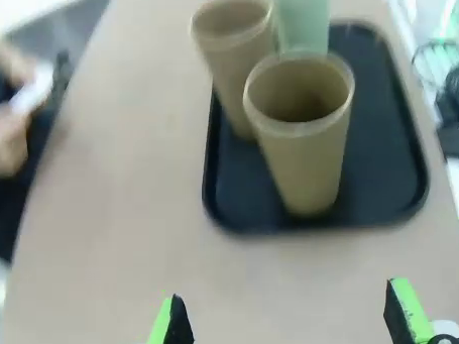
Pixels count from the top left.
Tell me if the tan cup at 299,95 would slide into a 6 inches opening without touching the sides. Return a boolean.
True
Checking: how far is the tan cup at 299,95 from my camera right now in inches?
Around 13.0 inches
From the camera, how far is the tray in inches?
Around 16.0 inches
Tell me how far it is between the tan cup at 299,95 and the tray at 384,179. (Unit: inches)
Around 6.0 inches
